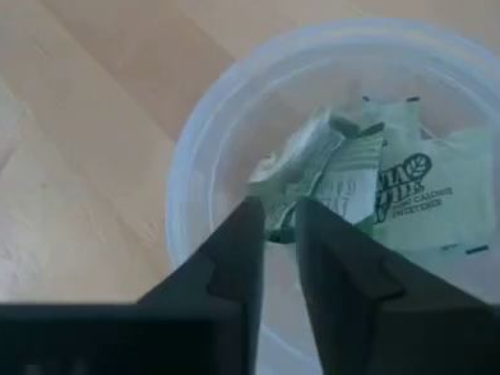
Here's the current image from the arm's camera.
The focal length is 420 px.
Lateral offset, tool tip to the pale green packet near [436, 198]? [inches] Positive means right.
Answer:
1.9
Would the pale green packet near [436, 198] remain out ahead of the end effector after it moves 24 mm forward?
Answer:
no
